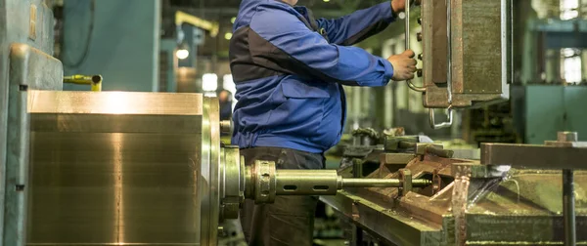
**gripper aperture needed for the rotating shaft in m?**
0.09

**The steel bar @ [370, 183] less wide than 0.02 m? Answer yes or no.**
No.

**What is the longest measurement of the rotating shaft in m?**
0.74

